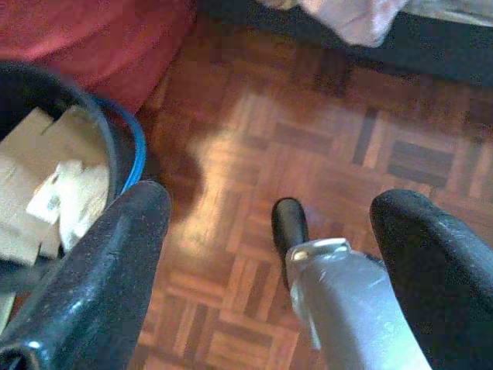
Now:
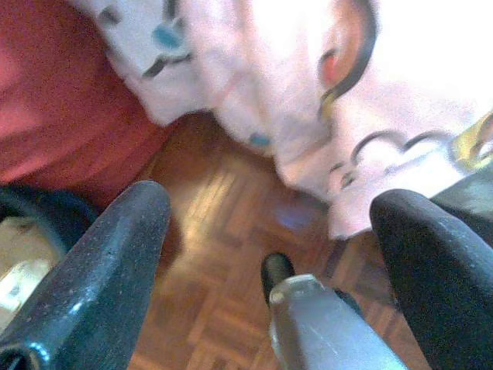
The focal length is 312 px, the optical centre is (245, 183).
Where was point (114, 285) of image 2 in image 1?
on the gripper
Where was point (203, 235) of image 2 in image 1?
[226, 142]
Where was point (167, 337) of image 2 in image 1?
[206, 248]
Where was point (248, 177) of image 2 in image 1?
[262, 76]
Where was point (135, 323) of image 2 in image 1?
on the gripper
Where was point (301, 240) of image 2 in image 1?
[326, 130]
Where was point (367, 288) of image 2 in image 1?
[401, 169]
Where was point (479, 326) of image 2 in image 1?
on the gripper
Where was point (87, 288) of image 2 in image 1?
on the gripper
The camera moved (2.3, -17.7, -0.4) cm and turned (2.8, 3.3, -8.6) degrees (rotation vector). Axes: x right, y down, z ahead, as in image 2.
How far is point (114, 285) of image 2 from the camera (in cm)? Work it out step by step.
Same point in image 1: it moves with the camera, so can't triangulate
Depth by eye ≈ 6.3 cm
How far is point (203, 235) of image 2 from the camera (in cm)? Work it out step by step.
Same point in image 1: (226, 142)
Lens distortion: small
Corrected for the turn = (226, 142) rotated by (-2.8, -3.3, 8.6) degrees = (213, 153)
Parallax in y = 153 − 235 = -82 px
Pixels from centre = 153 − 183 = -30 px
Depth = (focal length × move down − pixels from centre × move ahead) / parallax = (312 × (-17.7) − (-30) × (-0.4)) / (-82) = (-5522.4 − 12) / (-82) = -5534.4 / (-82) = 67.5 cm
